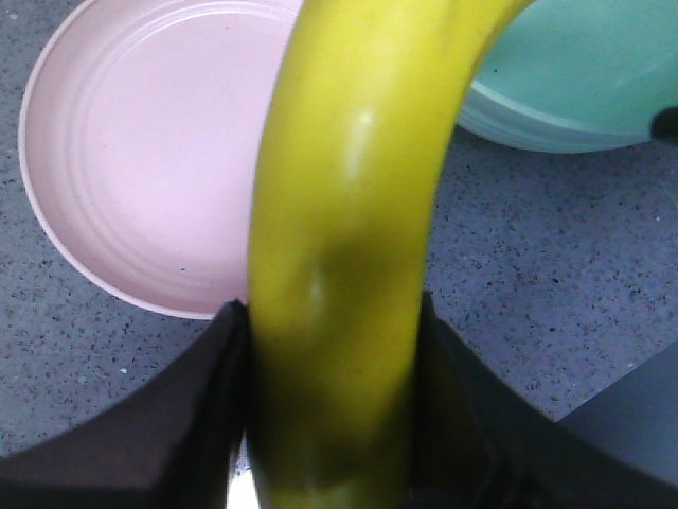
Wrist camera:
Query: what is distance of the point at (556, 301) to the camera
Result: Approx. 11.0 in
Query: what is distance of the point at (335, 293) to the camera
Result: Approx. 3.9 in
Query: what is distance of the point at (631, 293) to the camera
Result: Approx. 11.1 in
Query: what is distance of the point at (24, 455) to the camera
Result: Approx. 2.5 in
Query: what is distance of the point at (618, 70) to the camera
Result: Approx. 11.1 in
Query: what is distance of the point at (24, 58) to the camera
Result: Approx. 11.6 in
